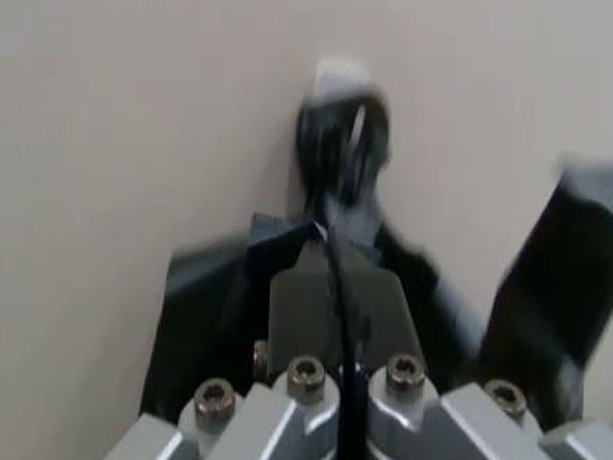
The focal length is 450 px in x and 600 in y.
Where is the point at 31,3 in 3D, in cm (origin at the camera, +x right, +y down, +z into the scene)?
(-18.3, -11.3, 29.6)

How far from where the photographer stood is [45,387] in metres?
0.343

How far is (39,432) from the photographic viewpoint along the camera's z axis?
347 mm

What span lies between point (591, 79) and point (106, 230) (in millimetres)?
517

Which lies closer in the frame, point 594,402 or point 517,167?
point 517,167

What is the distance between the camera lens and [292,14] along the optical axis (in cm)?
36.9

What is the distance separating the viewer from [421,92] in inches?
17.00

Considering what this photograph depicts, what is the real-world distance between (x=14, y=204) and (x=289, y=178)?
0.692 ft

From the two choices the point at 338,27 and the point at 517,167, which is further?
the point at 517,167

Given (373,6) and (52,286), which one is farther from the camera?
(373,6)

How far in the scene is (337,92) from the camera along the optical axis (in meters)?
0.393

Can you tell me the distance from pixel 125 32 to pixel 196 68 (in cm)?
5.3

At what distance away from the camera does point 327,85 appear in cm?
39.1

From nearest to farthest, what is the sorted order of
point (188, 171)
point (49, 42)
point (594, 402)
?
point (49, 42)
point (188, 171)
point (594, 402)

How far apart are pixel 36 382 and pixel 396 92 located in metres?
0.356

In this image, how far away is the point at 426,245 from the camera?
1.531 ft

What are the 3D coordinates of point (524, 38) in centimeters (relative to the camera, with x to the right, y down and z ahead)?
(21.9, -14.4, 46.8)

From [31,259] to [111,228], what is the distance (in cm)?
5.9

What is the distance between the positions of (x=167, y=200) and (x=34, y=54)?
117 mm

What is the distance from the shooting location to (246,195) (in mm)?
381

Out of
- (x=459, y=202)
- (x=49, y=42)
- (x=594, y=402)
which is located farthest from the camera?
(x=594, y=402)

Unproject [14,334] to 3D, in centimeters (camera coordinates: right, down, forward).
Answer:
(-22.0, 5.9, 32.7)

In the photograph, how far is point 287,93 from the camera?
1.246 ft
